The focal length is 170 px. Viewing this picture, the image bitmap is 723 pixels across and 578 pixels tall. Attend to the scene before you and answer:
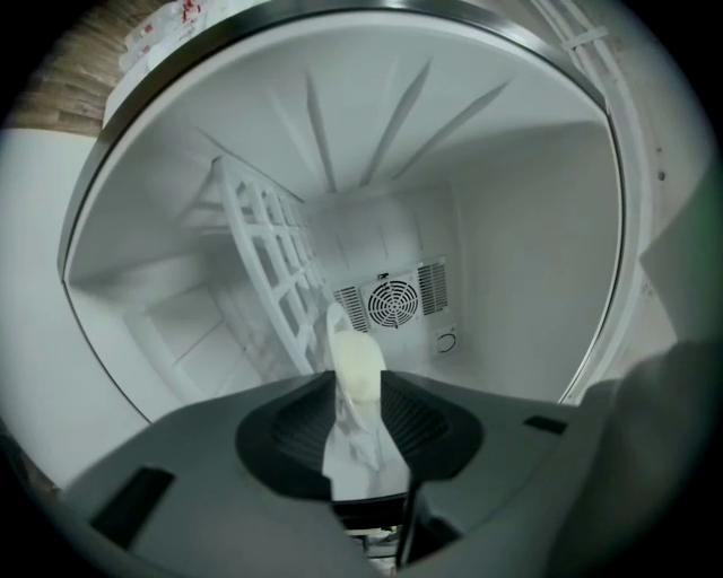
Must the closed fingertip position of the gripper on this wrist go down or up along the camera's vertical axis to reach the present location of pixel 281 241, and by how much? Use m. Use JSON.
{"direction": "up", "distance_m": 0.087}

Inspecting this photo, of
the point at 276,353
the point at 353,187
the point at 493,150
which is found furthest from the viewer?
the point at 276,353

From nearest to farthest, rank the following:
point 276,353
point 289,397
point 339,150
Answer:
point 289,397 < point 339,150 < point 276,353

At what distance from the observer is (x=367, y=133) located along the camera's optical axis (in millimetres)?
74

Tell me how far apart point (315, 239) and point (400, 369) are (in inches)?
11.29

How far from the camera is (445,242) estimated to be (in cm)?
24.1

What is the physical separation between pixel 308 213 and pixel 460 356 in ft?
1.24

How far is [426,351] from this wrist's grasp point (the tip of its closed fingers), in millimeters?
244

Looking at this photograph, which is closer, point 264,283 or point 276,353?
point 264,283

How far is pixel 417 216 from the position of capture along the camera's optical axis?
22.6 cm

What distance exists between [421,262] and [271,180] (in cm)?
21.9

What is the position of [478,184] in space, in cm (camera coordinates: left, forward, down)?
(-14.3, 16.5, -12.7)

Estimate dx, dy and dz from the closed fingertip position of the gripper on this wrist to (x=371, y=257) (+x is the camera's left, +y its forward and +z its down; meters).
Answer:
(-0.007, 0.131, -0.097)

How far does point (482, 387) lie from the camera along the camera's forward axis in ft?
0.79

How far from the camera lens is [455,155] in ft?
0.40

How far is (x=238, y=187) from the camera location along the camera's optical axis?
78 mm

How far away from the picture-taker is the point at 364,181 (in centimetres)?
16.7

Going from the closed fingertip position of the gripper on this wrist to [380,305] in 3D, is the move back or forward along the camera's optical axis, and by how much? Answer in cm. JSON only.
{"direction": "forward", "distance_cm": 14.9}

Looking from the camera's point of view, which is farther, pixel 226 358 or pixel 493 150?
pixel 226 358

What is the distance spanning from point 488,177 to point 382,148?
14.2 cm

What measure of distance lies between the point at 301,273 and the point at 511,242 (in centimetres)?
22.0

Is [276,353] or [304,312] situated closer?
[304,312]

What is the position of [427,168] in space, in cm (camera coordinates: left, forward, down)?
(-7.3, 15.7, -13.1)

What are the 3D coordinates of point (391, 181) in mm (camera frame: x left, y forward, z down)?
(-38, 189, -133)

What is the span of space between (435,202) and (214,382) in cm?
38.2

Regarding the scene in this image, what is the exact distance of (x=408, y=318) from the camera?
277 millimetres

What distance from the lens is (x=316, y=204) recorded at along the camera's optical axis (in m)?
0.21
